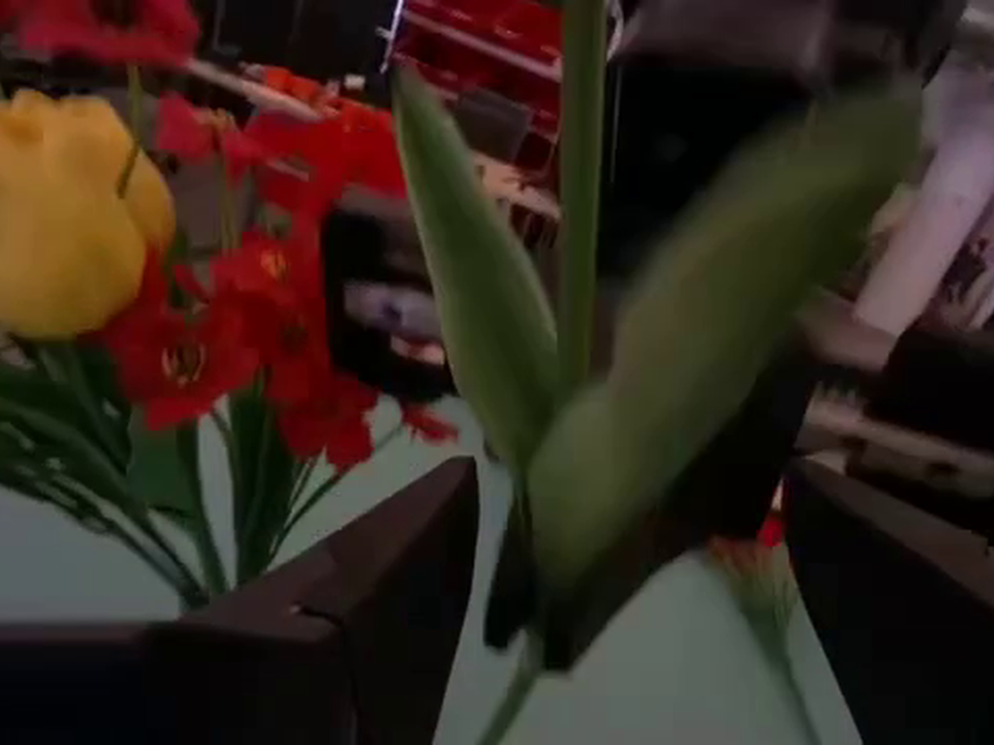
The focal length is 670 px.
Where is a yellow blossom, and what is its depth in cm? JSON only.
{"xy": [36, 207], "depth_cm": 12.9}
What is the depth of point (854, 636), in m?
0.086
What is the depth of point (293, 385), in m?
0.176
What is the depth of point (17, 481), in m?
0.179
